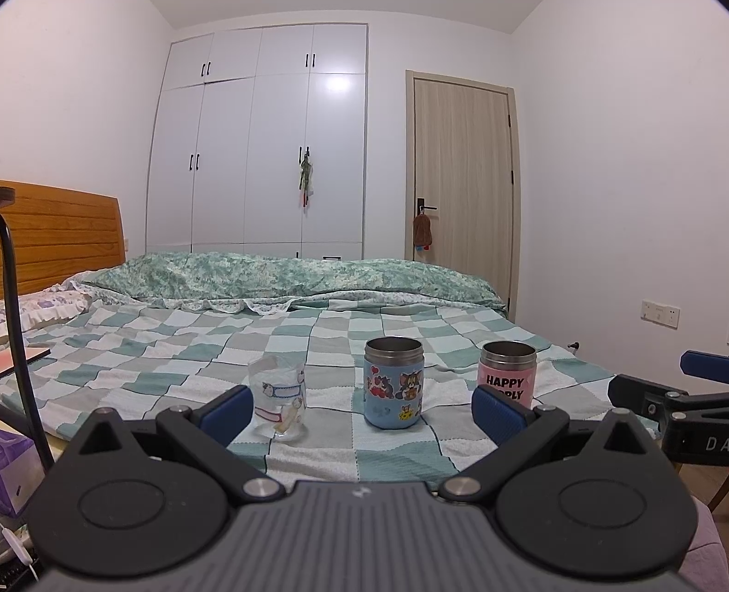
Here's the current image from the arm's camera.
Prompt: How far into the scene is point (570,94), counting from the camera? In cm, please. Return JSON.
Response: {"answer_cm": 164.5}

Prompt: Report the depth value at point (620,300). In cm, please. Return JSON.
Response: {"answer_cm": 143.3}

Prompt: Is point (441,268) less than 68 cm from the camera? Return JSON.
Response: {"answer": false}

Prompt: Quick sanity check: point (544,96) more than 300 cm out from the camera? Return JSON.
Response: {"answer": false}

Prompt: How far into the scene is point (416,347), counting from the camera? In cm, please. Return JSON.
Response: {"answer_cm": 45.7}

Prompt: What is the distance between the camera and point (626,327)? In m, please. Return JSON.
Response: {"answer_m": 1.377}

